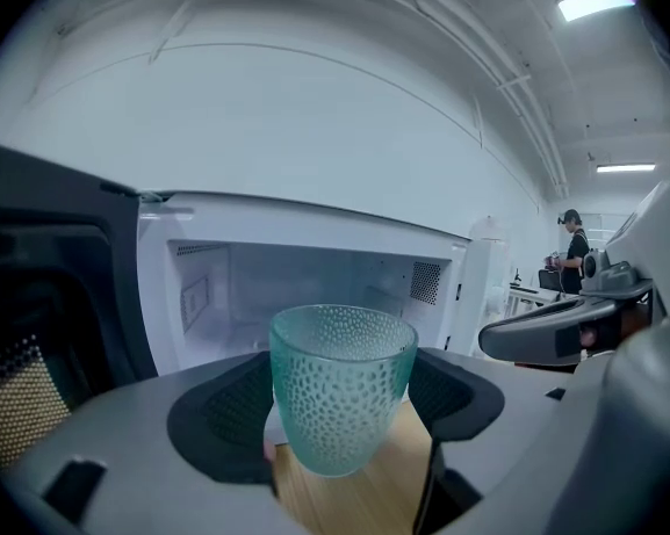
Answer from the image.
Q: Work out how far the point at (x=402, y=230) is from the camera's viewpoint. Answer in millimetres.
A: Estimated at 151 mm.
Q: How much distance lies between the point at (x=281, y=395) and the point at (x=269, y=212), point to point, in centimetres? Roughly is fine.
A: Around 10 cm.
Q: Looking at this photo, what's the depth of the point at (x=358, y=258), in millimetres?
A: Maybe 398 mm.
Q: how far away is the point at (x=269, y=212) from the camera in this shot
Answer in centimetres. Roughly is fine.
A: It's roughly 11 cm from the lens.
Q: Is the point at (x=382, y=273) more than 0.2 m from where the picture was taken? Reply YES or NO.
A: YES
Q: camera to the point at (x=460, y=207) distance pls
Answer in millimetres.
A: Approximately 1096 mm.
